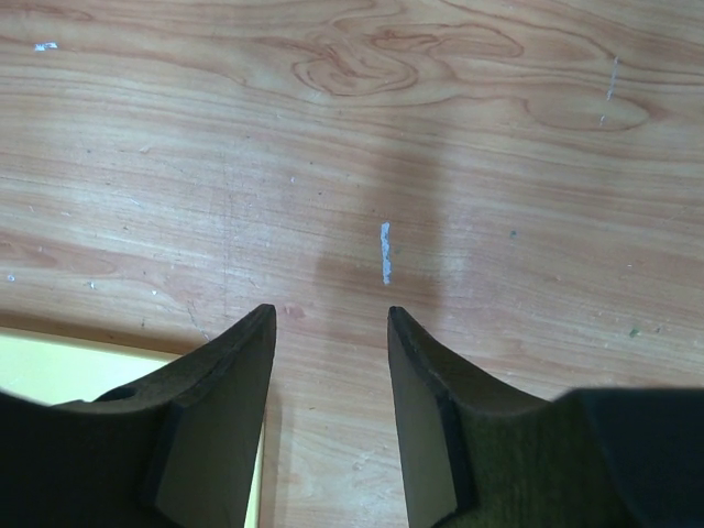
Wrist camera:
Q1. What's the distance to the surface at 221,420 from the camera position? No need to be exact. Write numbers in words.
A1. nine centimetres

Q2. Where along the depth axis is the surface at 251,36, counting from the camera? No need to be exact. Write numbers in words.
A2. sixteen centimetres

Q3. how about the surface at 327,216, is it farther than 10 centimetres from the camera
A3. yes

Q4. Answer this for the image: the surface at 149,470 closer to the camera than the surface at 433,242?
A4. yes

